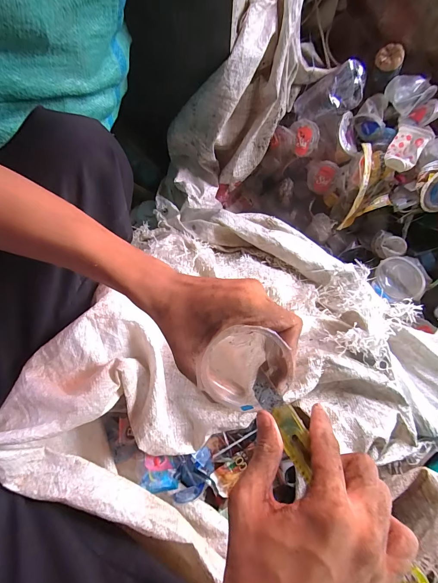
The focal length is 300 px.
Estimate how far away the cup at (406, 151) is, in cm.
60.8
